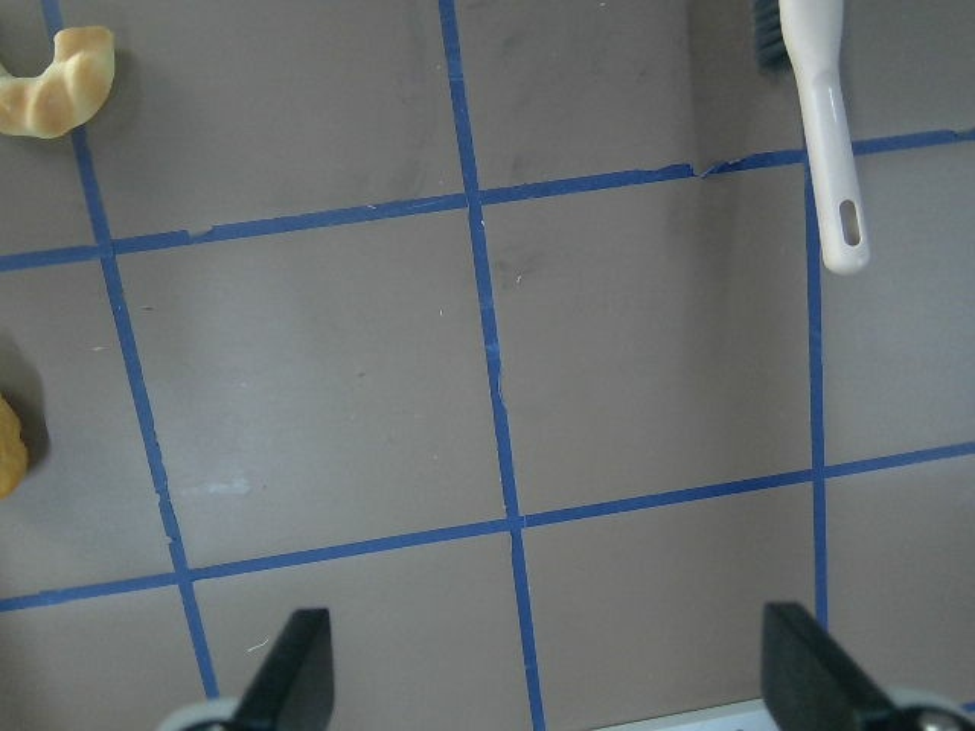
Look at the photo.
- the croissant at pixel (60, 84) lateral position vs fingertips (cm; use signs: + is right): -26.9
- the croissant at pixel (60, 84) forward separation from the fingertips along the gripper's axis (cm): 27.4
